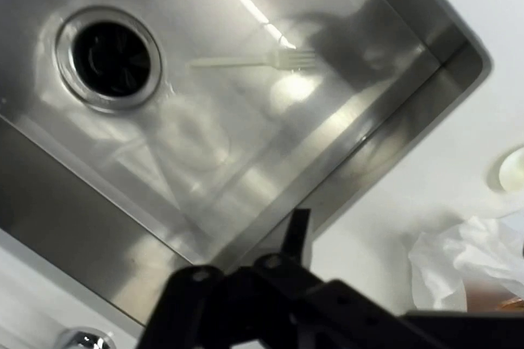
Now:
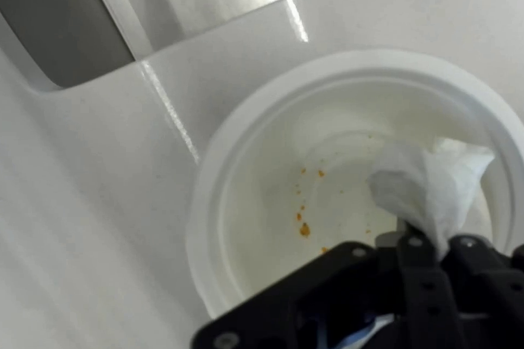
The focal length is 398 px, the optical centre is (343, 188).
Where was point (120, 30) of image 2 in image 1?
[185, 259]
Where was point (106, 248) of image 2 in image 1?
out of view
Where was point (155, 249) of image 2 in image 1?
out of view
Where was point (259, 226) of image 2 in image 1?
out of view
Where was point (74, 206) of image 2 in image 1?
out of view
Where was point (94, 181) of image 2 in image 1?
out of view
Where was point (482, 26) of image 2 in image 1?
[368, 257]
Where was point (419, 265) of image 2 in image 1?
on the gripper
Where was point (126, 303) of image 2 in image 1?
out of view
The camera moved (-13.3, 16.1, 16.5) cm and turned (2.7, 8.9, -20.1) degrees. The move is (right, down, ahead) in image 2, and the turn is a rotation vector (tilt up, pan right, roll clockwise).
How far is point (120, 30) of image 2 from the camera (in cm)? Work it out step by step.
Match in image 1: (185, 259)
Lens distortion: small
With the camera's turn undone = (185, 259) rotated by (-2.7, -8.9, 20.1) degrees = (88, 209)
Disparity in y = 209 - 30 = 179 px
Pixels from centre = 209 - 188 = 21 px
Depth = (focal length * move down - pixels from centre * move ahead) / disparity = (398 * 16.1 - 21 * 16.5) / 179 = (6407.8 - 346.5) / 179 = 6061.3 / 179 = 33.9 cm
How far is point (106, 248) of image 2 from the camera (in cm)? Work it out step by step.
Match in image 1: out of view, so can't triangulate
Depth by eye: about 21.5 cm
